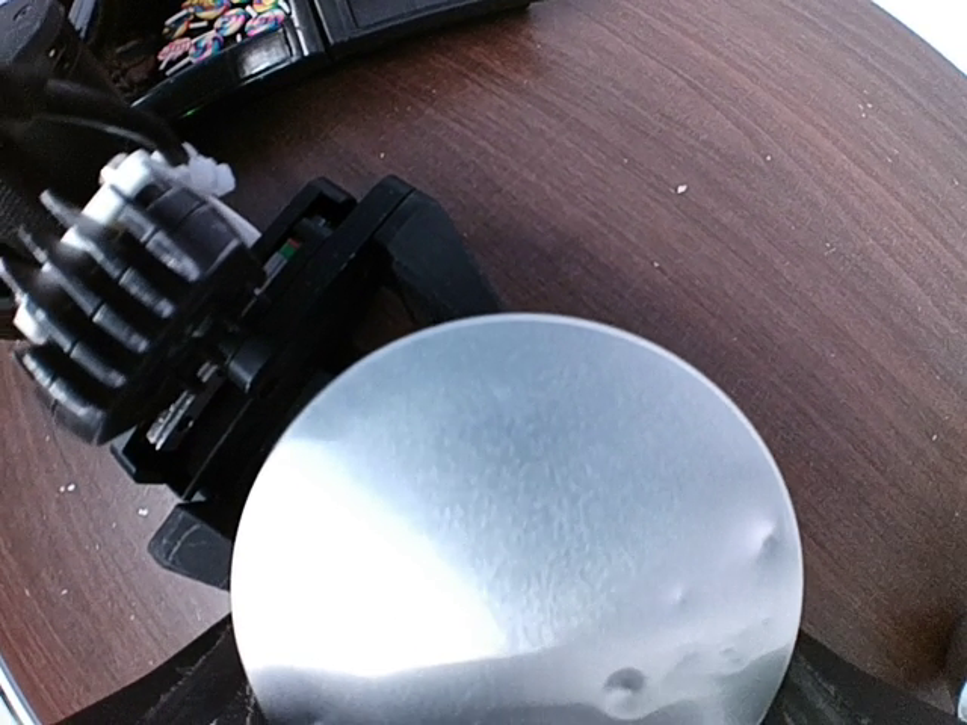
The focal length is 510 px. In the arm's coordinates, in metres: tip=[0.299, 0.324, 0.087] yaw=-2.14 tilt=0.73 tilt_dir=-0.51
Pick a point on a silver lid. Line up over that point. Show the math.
Silver lid: at (522, 521)
Spot straight below the gripper: (499, 633)
Offset right in the image ≈ 0.005 m
Offset up in the image ≈ 0.023 m
Image right, in the arm's axes = (cos(yaw), sin(yaw)) = (cos(-2.14), sin(-2.14)) = (-0.539, -0.842)
Image up, in the arm's axes = (-sin(yaw), cos(yaw)) = (0.842, -0.539)
Move = offset right × image right + offset up × image up = 0.005 × (-0.539, -0.842) + 0.023 × (0.842, -0.539) = (0.017, -0.017) m
New position = tip + move = (0.299, 0.324) + (0.017, -0.017) = (0.316, 0.307) m
Distance to move = √(0.017² + (-0.017)²) = 0.024 m
Lined up to begin with (within 0.02 m)? 0.024 ≥ 0.02, so no
